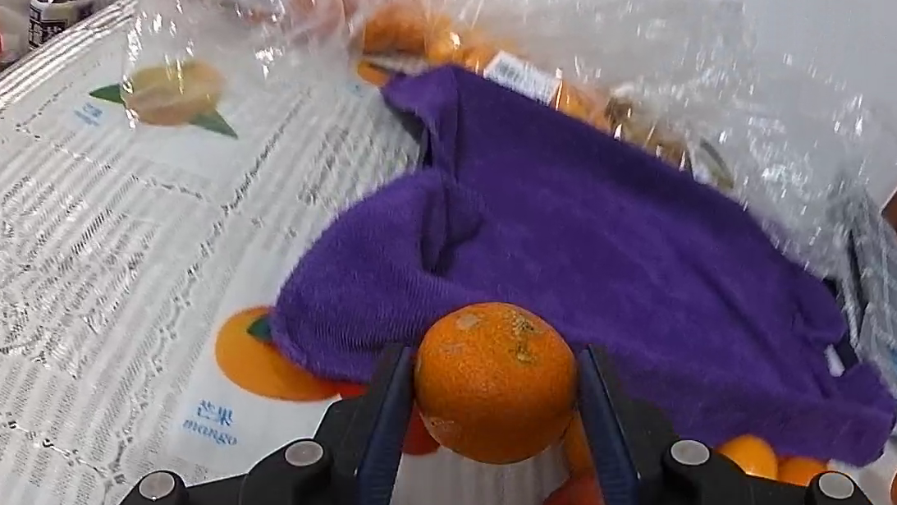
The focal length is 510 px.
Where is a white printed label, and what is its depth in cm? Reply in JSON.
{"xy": [505, 64], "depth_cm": 39.6}
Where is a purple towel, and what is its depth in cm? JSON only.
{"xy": [528, 208], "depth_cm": 29.1}
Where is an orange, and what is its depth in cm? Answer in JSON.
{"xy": [496, 371], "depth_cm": 10.7}
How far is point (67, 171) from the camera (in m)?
0.158
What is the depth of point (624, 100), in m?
0.439
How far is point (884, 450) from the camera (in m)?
0.266
